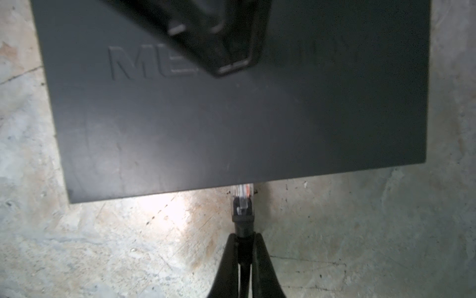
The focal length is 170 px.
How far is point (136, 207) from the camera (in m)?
0.095
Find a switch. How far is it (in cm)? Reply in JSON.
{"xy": [232, 123], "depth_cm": 7.2}
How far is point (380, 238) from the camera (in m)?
0.109
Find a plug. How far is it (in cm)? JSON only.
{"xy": [243, 197], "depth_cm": 8.6}
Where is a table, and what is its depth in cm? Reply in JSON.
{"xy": [103, 245], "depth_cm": 9.6}
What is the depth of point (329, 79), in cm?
7.4
